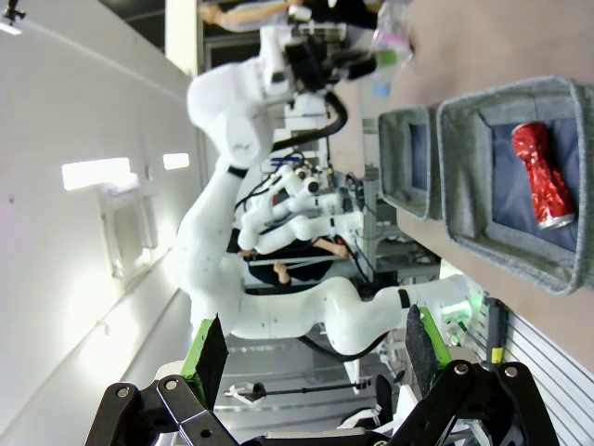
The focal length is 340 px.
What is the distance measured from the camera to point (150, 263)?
3.424 m

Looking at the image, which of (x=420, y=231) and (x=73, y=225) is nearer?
(x=420, y=231)

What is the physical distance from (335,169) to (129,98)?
227.6cm

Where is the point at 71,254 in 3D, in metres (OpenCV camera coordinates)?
(-1.558, 0.161, 2.007)

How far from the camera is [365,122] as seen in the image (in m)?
1.759

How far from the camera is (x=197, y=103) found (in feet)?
1.688

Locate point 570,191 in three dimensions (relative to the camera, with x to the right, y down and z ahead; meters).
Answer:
(0.327, -0.046, 0.304)

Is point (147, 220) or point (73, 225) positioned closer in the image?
point (73, 225)

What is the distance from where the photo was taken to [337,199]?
2431 mm

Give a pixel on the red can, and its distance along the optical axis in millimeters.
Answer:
[543,177], 313 millimeters

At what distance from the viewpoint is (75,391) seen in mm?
1740

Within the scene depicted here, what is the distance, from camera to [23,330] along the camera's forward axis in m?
1.400

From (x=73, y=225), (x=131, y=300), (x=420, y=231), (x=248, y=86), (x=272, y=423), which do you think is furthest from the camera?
(x=272, y=423)

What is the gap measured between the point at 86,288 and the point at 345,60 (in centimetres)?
242.6

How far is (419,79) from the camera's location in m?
0.707

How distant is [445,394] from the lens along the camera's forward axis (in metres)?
0.083

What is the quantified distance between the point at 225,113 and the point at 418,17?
1.688ft

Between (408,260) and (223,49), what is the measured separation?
5.982 metres
